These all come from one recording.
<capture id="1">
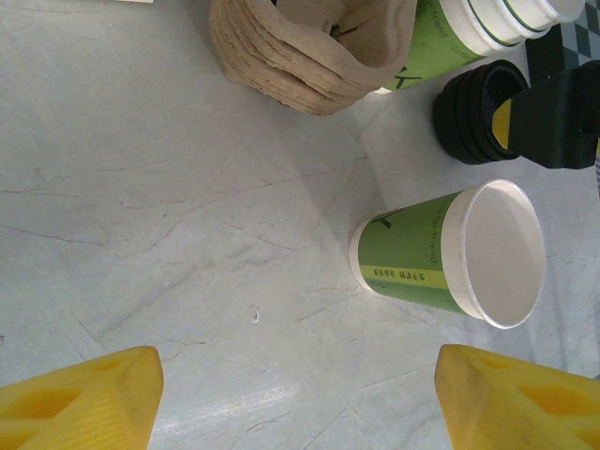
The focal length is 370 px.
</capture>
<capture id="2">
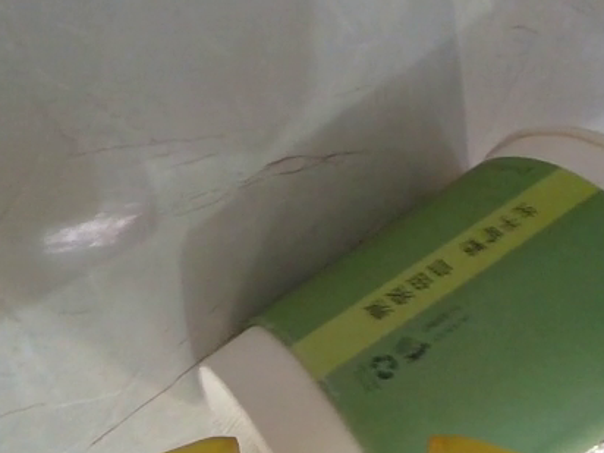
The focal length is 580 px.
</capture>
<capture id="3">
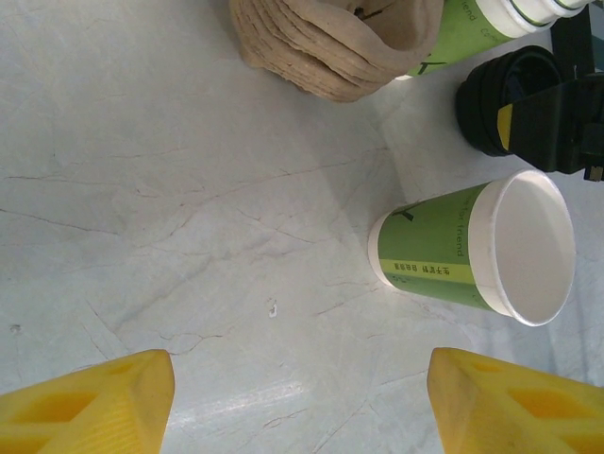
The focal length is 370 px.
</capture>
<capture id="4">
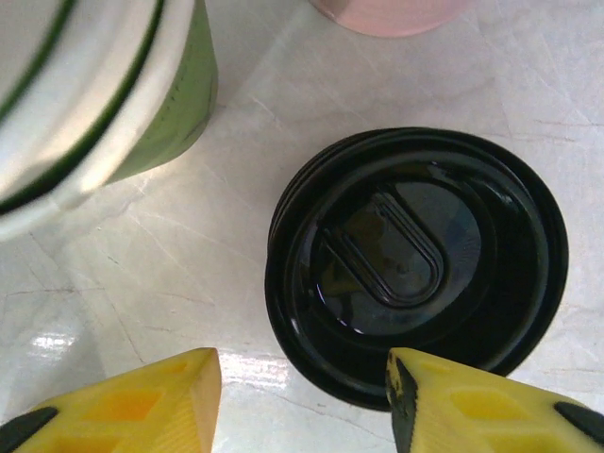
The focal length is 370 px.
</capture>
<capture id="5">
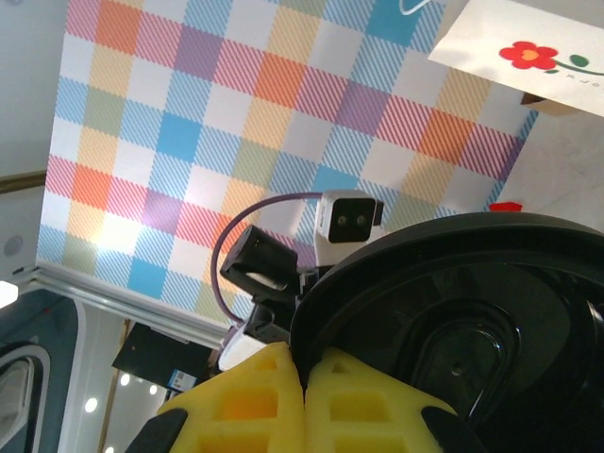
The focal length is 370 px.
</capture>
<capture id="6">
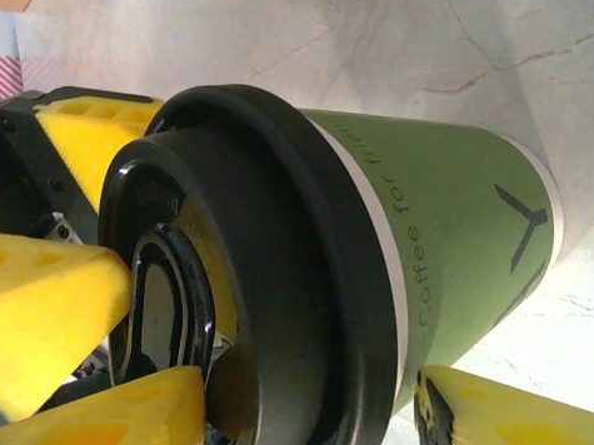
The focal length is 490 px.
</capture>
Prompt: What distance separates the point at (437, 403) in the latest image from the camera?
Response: Estimated at 7.8 cm.

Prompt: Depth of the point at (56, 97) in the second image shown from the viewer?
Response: The depth is 10.2 cm.

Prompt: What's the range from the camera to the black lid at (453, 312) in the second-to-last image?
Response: It's 9.0 cm away.

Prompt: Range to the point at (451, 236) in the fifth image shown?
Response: Maybe 7.0 cm.

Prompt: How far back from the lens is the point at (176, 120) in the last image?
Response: It's about 10.1 cm away.

